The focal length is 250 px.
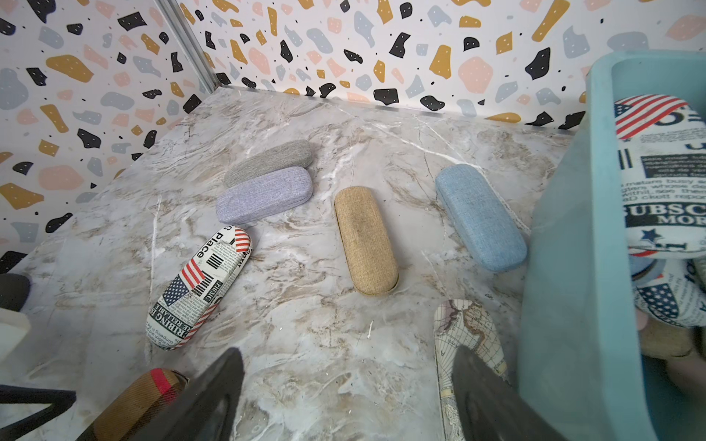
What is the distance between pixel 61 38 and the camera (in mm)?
468

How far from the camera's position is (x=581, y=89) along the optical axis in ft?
1.294

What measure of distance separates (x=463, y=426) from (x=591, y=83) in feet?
0.856

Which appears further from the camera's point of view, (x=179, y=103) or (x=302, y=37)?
(x=179, y=103)

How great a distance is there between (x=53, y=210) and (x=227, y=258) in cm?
48.1

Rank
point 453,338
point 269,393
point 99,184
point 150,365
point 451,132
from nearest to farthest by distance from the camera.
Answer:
point 453,338
point 269,393
point 150,365
point 451,132
point 99,184

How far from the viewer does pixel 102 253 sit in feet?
1.376

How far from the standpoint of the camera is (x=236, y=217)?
38.6cm

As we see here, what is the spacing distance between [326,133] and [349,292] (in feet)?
1.039

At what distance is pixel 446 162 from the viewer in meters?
0.416

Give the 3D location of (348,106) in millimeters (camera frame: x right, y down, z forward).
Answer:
(1, -234, 550)

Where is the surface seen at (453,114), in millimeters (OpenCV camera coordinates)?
(218, -201, 507)

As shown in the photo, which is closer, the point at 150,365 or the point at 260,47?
the point at 150,365

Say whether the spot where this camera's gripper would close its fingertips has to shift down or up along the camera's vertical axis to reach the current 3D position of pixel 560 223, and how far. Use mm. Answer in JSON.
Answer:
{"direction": "up", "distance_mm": 48}

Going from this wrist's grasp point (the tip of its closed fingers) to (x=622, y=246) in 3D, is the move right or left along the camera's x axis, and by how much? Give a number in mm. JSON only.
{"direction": "right", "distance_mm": 142}

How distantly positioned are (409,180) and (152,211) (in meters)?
0.468

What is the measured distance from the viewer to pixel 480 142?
430 mm

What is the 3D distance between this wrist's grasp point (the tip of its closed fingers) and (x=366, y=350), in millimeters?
203

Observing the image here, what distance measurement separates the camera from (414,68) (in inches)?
18.94

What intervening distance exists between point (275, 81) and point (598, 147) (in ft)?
2.181

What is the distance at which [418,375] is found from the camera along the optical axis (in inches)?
10.16

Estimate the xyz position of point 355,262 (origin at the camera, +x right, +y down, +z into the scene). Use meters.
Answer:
(0.010, 0.050, 0.304)

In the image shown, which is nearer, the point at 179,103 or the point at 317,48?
the point at 317,48

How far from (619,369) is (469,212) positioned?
0.226 m

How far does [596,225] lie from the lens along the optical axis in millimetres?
137

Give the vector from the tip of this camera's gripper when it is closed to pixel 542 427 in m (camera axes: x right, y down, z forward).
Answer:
(0.046, -0.004, -0.036)

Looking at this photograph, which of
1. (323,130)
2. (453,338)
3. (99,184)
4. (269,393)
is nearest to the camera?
(453,338)
